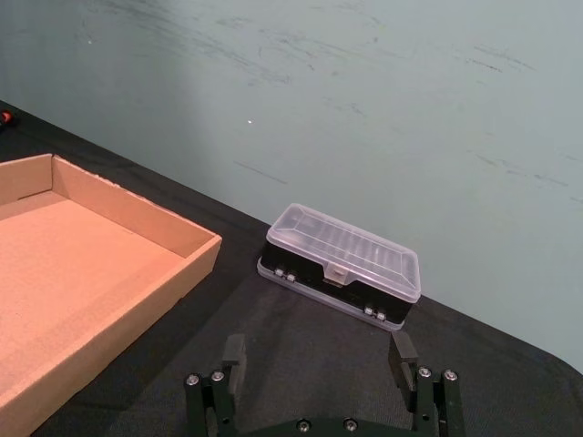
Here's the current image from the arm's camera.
The true length of the box located at <319, 255>, not its pixel size, is 15.1 cm.
The camera is separated from the box located at <319, 255> by 33.5 cm.
